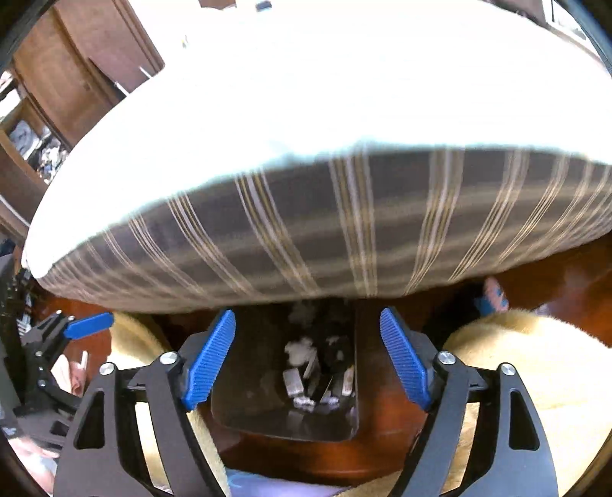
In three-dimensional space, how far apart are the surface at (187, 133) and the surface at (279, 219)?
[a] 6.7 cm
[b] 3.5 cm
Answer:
[a] 6.7 cm
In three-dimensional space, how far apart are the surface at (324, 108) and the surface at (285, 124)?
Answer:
1.7 cm
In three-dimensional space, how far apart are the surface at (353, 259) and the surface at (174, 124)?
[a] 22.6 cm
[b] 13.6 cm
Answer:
[b] 13.6 cm
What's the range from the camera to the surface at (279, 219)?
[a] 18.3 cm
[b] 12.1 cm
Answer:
[b] 12.1 cm
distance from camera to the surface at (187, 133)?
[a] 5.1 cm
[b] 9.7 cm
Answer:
[b] 9.7 cm
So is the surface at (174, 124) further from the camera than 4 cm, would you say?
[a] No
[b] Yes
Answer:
[b] Yes
